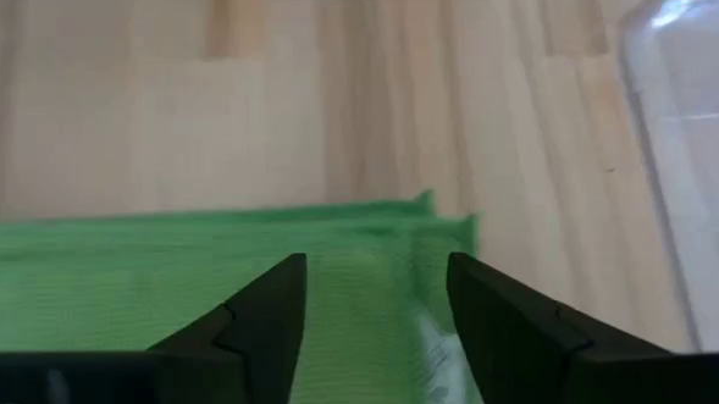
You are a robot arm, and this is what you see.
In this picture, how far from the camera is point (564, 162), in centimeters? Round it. 16 cm
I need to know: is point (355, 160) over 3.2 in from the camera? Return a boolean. True
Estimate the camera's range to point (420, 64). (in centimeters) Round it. 16 cm
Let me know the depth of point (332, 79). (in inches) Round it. 6 in
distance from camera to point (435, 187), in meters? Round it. 0.15 m
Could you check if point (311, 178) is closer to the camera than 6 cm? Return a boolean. False
